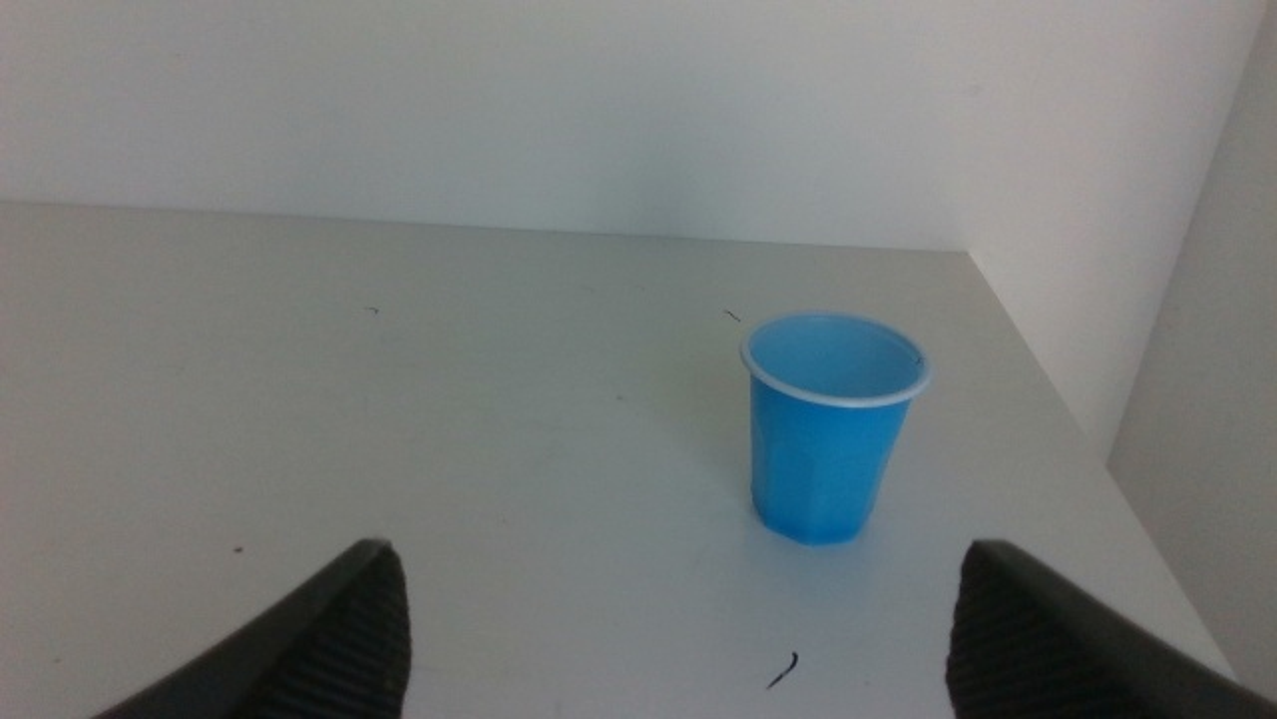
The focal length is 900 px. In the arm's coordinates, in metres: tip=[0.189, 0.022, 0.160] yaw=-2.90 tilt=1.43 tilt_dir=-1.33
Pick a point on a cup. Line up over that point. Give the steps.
Cup: at (835, 428)
Going straight down, the gripper lands: below the picture
Gap right in the picture ≈ 0.066 m
Gap up in the picture ≈ 0.187 m
Picture right, in the arm's axes = (cos(yaw), sin(yaw)) = (cos(-2.90), sin(-2.90)) = (-0.971, -0.239)
Picture up, in the arm's axes = (-sin(yaw), cos(yaw)) = (0.239, -0.971)
Move = gap right × picture right + gap up × picture up = 0.066 × (-0.971, -0.239) + 0.187 × (0.239, -0.971) = (-0.019, -0.197) m
New position = tip + move = (0.189, 0.022) + (-0.019, -0.197) = (0.170, -0.175) m
Distance to move = √((-0.019)² + (-0.197)²) = 0.198 m
Already lined up (within 0.02 m)? 0.198 ≥ 0.02, so no
